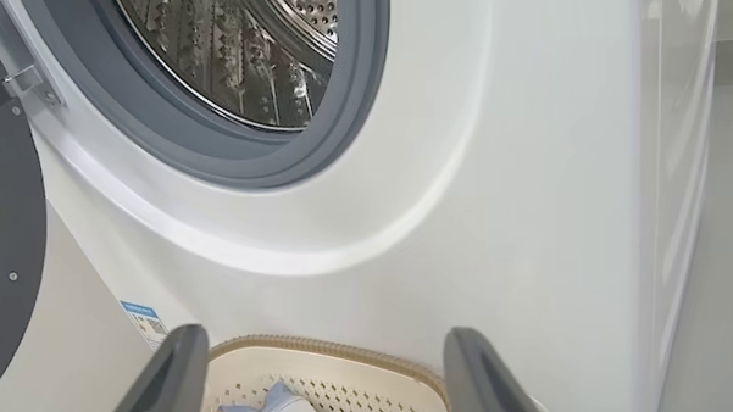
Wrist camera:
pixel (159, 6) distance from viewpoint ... 0.71 metres.
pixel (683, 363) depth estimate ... 0.61 metres.
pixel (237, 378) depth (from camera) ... 0.60 metres.
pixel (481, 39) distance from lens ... 0.34 metres.
